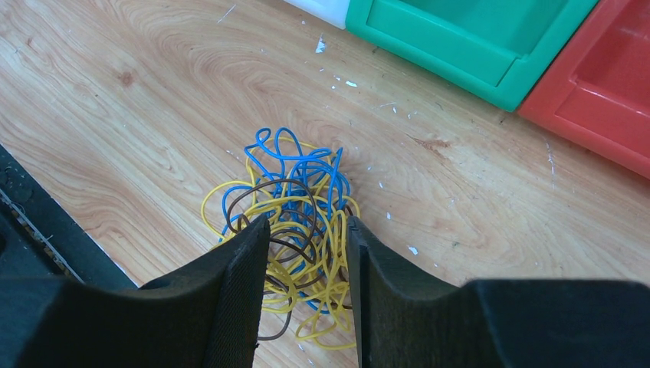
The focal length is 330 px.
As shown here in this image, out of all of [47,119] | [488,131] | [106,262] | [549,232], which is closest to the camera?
[549,232]

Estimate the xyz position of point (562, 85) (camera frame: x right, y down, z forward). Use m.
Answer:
(0.123, -0.050, 0.167)

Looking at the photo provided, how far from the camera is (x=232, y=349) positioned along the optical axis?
0.083 metres

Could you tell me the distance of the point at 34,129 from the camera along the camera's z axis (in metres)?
0.293

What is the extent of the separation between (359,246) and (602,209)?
176 mm

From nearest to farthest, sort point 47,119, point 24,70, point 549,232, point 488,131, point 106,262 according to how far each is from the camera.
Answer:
point 549,232 < point 488,131 < point 106,262 < point 47,119 < point 24,70

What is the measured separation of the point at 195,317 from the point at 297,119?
199mm

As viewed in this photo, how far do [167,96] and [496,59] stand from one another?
24.4 cm

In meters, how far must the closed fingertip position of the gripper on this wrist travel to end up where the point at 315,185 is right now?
0.063

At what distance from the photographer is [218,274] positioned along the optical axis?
82mm

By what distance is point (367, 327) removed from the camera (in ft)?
0.269

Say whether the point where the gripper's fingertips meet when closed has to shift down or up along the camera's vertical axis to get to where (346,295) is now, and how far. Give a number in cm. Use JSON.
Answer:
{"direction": "down", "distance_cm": 5.0}

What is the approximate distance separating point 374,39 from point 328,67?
0.154 feet

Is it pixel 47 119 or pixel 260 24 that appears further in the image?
pixel 47 119

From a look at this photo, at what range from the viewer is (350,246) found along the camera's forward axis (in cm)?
11.9

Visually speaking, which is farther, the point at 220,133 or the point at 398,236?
the point at 220,133

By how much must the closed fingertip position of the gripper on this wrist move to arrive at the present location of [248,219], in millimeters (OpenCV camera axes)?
(-43, 5, 70)

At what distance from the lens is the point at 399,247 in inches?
8.22

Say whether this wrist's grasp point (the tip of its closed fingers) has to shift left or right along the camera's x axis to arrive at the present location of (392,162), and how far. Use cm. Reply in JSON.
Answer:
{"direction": "right", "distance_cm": 5.4}

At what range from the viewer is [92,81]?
29.4 centimetres

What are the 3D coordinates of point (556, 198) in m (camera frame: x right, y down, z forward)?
(0.142, 0.010, 0.198)

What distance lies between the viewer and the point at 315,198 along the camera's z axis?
0.198 metres

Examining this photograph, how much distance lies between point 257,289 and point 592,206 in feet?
0.655

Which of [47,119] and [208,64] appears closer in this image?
[208,64]

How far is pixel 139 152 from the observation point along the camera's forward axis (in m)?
0.265

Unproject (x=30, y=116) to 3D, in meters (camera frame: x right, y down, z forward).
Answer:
(-0.266, -0.060, 0.298)

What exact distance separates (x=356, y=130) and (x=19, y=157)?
299 mm
